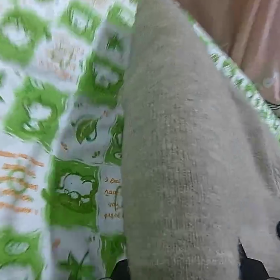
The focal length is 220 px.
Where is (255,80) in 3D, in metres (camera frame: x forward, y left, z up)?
(0.402, -0.225, 0.131)

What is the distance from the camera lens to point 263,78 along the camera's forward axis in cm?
39.9

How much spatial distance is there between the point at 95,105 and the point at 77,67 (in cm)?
3.2

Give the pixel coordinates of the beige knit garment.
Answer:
[187,172]

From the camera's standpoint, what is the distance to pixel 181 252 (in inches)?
2.49

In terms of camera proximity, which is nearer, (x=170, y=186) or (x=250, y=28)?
(x=170, y=186)

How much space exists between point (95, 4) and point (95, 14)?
0.01 meters

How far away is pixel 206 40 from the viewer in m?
0.31

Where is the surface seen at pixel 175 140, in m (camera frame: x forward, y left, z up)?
(0.084, -0.013, 0.000)

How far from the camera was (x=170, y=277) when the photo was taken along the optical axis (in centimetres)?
6.0

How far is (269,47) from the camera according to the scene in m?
0.34

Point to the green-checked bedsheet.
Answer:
(13, 144)

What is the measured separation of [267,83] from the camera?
412mm

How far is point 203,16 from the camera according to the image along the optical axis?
300 millimetres

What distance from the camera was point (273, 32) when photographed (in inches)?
12.46

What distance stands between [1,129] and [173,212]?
0.298 feet

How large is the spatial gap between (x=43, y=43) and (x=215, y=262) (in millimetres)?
158

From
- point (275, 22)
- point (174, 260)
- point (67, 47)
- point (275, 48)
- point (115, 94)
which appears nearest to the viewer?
point (174, 260)

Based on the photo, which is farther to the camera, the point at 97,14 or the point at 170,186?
the point at 97,14
